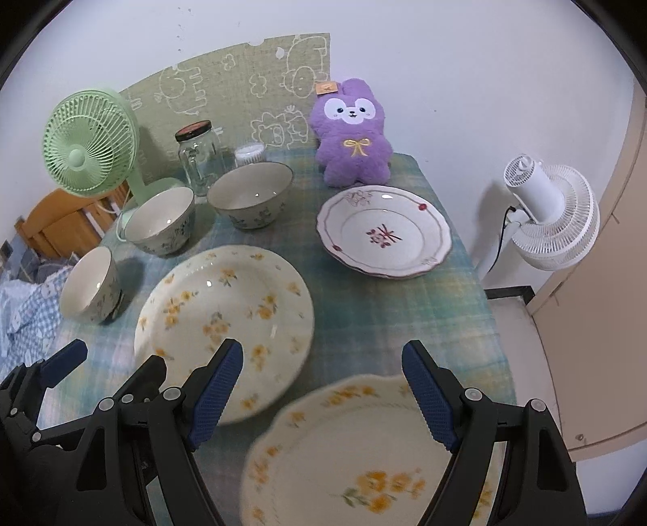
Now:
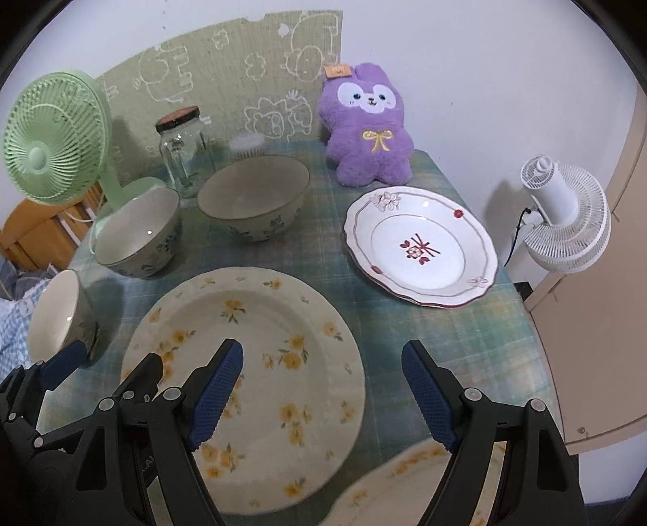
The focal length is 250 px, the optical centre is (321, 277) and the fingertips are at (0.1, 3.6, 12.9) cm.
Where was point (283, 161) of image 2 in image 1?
[274, 166]
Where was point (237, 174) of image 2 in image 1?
[238, 177]
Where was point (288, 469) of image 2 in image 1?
[248, 390]
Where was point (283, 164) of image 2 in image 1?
[273, 168]
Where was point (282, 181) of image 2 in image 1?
[271, 181]
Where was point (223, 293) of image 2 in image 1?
[221, 264]
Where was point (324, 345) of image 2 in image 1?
[288, 299]
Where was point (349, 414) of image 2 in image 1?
[298, 348]
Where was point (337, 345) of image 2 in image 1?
[297, 299]
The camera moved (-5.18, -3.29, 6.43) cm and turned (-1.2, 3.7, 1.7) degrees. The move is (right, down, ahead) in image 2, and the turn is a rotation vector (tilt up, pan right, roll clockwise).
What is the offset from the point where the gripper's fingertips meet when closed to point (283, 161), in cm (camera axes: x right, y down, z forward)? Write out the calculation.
Match in image 1: (274, 166)
Lens distortion: small
With the camera's turn undone = (274, 166) rotated by (1.2, -3.7, -1.7) degrees = (253, 160)
Parallax in x = 253 - 283 = -30 px
Pixels from centre = 253 - 321 = -68 px
Depth = (focal length * move right - pixels from centre * move ahead) / parallax = (250 * (-5.18) - (-68) * 6.43) / (-30) = (-1295 - (-437.24)) / (-30) = -857.76 / (-30) = 28.6 cm
Right of the camera ≈ -4.8 cm
Down from the camera ≈ -14.5 cm
Offset = (right, down, depth) - fingertips = (-4.8, -14.5, 28.6) - (0.1, 3.6, 12.9) = (-4.9, -18.1, 15.7) cm
Between the fingers? no
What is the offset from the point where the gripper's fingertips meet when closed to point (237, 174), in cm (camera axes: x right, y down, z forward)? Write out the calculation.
Match in image 1: (238, 177)
Lens distortion: too large to triangulate
Depth by eye ≈ 28.0 cm
Right of the camera ≈ -10.6 cm
Down from the camera ≈ -12.8 cm
Offset = (right, down, depth) - fingertips = (-10.6, -12.8, 28.0) - (0.1, 3.6, 12.9) = (-10.7, -16.4, 15.1) cm
Between the fingers? no
